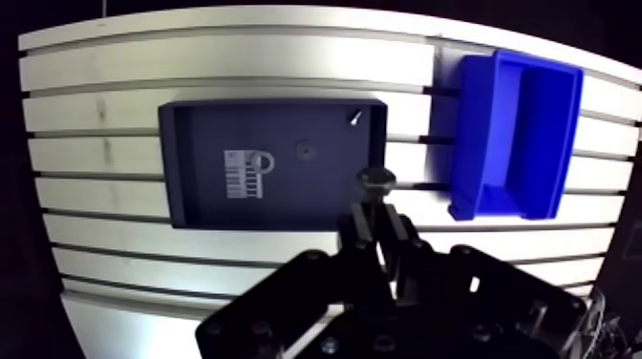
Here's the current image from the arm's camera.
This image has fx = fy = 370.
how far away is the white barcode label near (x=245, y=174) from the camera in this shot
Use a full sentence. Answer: The distance from the camera to the white barcode label near (x=245, y=174) is 36.1 centimeters.
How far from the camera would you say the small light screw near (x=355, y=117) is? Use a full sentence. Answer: Measured from the camera, the small light screw near (x=355, y=117) is 33.5 centimeters away.
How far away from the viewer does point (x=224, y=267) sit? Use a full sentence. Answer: The scene depth at point (x=224, y=267) is 40.7 centimeters.
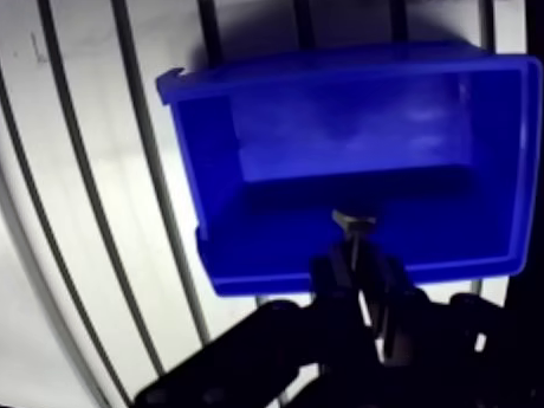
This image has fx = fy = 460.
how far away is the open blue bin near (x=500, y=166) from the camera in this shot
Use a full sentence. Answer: The distance from the camera to the open blue bin near (x=500, y=166) is 19.9 centimeters.
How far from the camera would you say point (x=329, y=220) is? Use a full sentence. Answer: Measured from the camera, point (x=329, y=220) is 24.5 centimeters away.
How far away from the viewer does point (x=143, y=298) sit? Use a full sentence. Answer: The scene depth at point (x=143, y=298) is 32.1 centimeters.
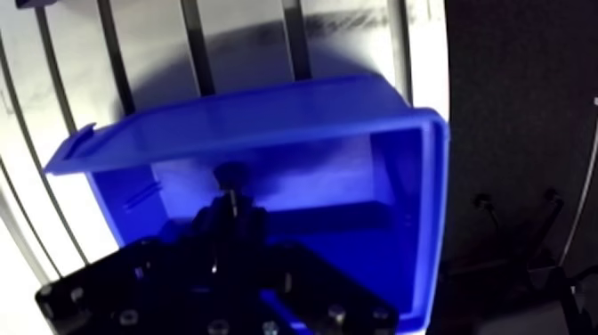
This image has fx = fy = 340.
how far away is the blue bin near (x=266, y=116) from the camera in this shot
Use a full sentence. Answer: The distance from the camera to the blue bin near (x=266, y=116) is 11.4 centimeters.
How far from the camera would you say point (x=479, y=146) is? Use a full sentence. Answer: Measured from the camera, point (x=479, y=146) is 108.5 centimeters away.
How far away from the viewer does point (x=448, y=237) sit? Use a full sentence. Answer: The scene depth at point (x=448, y=237) is 128.6 centimeters.
